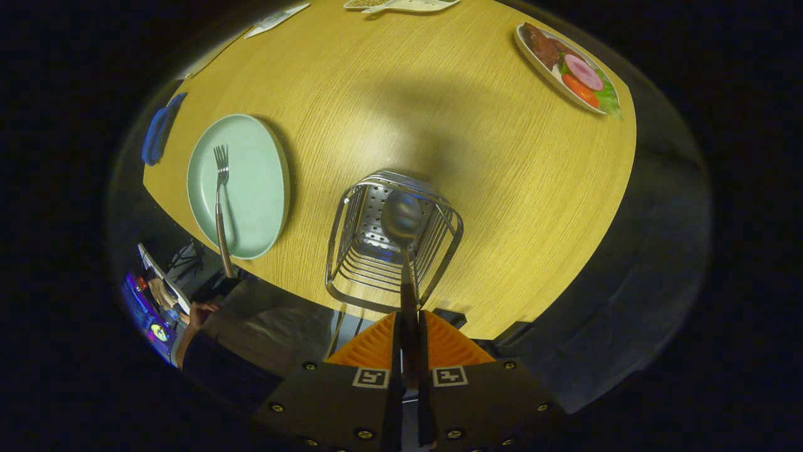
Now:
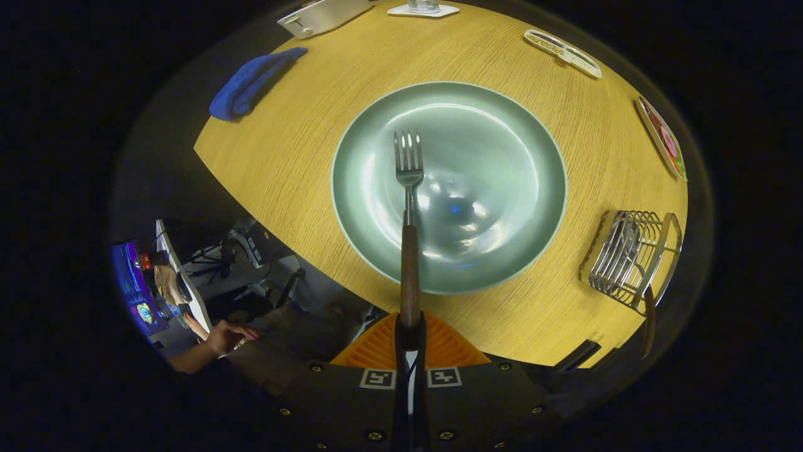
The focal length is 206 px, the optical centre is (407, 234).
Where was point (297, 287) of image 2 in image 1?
hidden
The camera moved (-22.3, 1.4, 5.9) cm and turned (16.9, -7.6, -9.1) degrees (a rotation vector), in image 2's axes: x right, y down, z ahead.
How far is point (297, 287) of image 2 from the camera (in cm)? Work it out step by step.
Same point in image 1: hidden, so can't triangulate
Depth by eye ~ 105.4 cm
